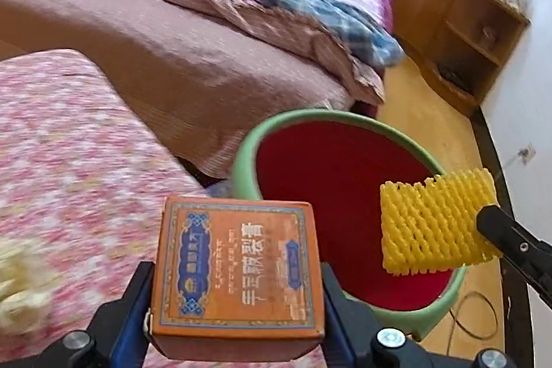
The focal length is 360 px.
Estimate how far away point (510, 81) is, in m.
1.60
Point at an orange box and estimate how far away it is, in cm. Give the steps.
Pixel: (237, 292)
Edges: (154, 277), (321, 284)
Size in the image = sqrt((321 - 154)^2 + (284 - 277)^2) = 167 px
Real size ≈ 4.7 cm
Depth = focal length * real size / size in the image = 360 * 4.7 / 167 = 10.1 cm
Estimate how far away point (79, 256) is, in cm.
22.5
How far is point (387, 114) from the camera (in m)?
1.70
